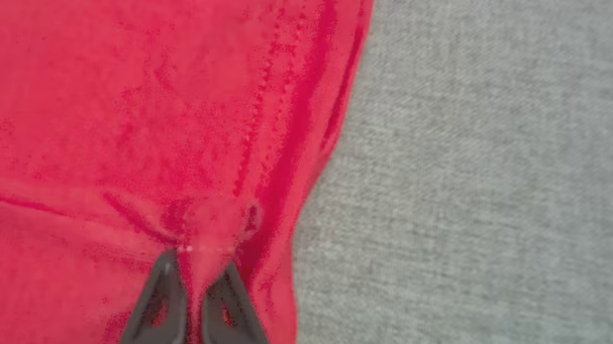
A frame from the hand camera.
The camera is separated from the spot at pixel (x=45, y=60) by 115 mm.
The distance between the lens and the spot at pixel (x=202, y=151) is 109 mm.
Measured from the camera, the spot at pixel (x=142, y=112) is 112 mm away.
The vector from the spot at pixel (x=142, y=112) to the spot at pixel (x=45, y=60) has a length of 31 mm.
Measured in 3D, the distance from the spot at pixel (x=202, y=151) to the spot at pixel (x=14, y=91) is 50 mm.
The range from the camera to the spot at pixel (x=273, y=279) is 99 mm.
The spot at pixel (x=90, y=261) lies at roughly 95 mm from the camera.
